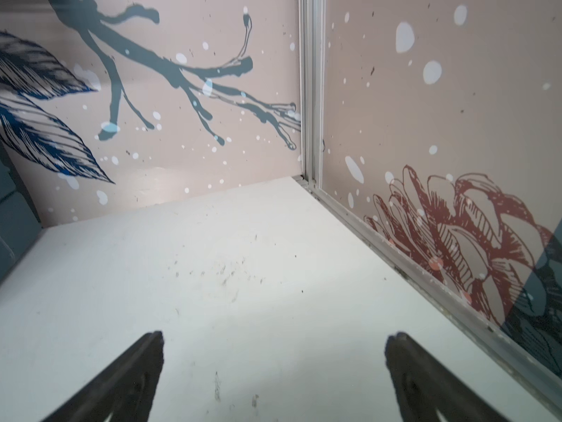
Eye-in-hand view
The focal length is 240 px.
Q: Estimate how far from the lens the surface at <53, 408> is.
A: 184mm
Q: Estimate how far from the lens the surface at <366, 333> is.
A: 230mm
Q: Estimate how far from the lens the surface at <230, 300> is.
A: 269mm
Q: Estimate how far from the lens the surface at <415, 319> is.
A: 242mm
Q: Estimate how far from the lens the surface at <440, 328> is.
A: 234mm
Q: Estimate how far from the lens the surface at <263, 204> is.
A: 455mm
